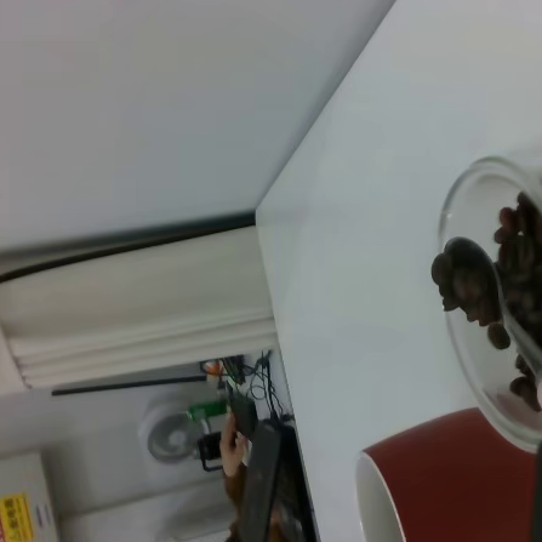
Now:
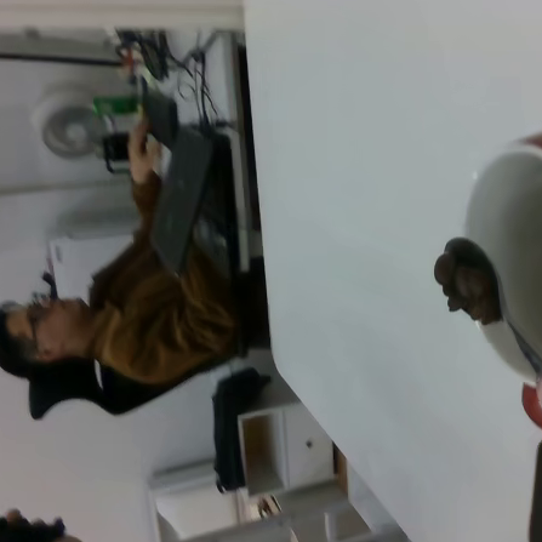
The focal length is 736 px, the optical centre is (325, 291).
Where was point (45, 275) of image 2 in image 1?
out of view
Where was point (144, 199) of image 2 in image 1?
[236, 492]
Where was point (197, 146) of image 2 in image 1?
[269, 439]
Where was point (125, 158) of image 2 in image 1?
[218, 456]
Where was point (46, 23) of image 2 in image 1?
[128, 372]
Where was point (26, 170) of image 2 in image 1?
[134, 480]
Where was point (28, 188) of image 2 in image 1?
[137, 497]
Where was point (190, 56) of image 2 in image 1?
[259, 363]
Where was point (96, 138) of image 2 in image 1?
[192, 442]
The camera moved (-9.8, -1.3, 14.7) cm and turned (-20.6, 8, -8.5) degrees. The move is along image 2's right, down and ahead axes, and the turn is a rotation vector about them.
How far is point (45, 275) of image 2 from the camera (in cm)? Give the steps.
Same point in image 1: out of view, so can't triangulate
Depth ≈ 291.7 cm
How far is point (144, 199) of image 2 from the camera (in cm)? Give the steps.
Same point in image 1: (236, 492)
Lens distortion: small
With the camera's turn undone = (236, 492) rotated by (20.6, -8, 8.5) degrees = (123, 202)
Disparity in x = 123 − 144 = -21 px
Pixels from centre = 123 − 325 = -202 px
Depth = (focal length × move right − pixels from centre × move ahead) / disparity = (736 × (-9.8) − (-202) × 14.7) / (-21) = (-7212.8 − (-2969.4)) / (-21) = -4243.4 / (-21) = 202.1 cm
